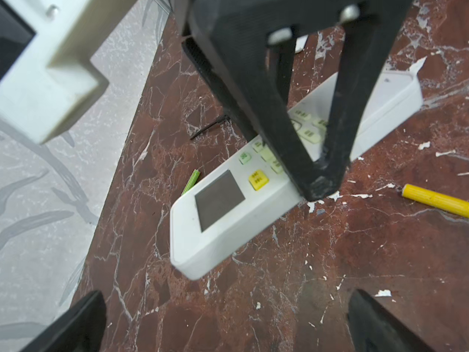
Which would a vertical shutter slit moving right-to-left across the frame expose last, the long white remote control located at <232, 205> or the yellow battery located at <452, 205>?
The long white remote control
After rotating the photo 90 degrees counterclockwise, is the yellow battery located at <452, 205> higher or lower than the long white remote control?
Higher
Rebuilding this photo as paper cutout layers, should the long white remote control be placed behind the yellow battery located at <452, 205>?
No
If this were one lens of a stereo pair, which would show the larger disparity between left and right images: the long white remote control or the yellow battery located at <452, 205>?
The long white remote control
